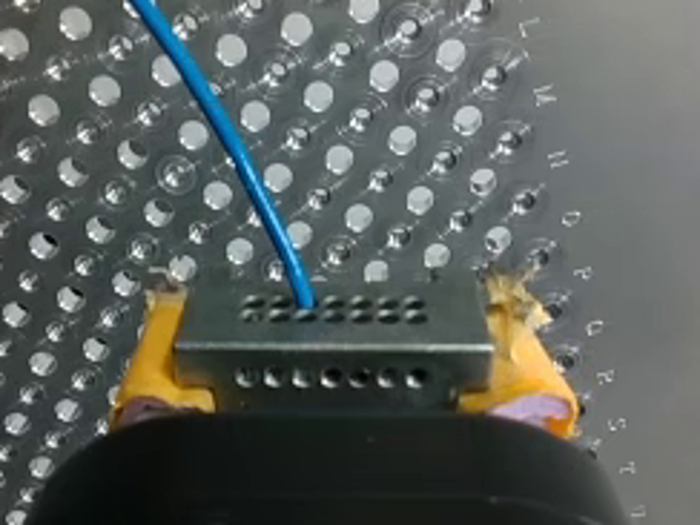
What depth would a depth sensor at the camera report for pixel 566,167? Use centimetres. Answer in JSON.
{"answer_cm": 26.3}
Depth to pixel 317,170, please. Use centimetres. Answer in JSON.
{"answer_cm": 26.5}
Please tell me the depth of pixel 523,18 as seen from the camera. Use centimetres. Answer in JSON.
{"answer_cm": 24.5}
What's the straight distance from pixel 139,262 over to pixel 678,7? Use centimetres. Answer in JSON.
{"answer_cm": 17.9}
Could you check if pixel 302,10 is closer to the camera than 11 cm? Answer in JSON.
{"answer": false}
